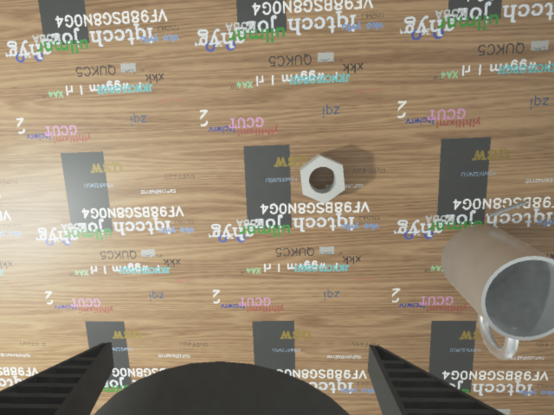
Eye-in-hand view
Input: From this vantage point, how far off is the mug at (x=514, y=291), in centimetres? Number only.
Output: 40.1
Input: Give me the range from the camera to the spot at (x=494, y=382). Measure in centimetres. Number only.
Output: 45.1
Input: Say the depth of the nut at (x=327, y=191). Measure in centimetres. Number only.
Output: 39.4
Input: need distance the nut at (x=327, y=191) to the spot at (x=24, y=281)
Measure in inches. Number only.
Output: 13.2
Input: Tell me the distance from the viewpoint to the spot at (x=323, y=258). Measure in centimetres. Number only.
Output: 42.6
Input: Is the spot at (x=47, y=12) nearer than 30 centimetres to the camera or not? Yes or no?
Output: no
